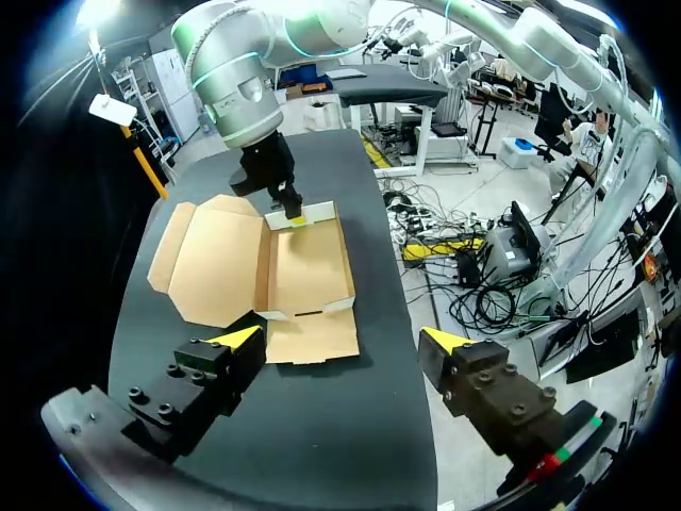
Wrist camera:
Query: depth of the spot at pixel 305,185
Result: 51.9 cm.
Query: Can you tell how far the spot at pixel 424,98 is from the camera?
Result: 109.2 cm.
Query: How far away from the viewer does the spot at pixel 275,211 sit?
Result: 47.5 cm.
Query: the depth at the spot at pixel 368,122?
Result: 217.9 cm.
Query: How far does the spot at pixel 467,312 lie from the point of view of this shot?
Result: 92.5 cm.
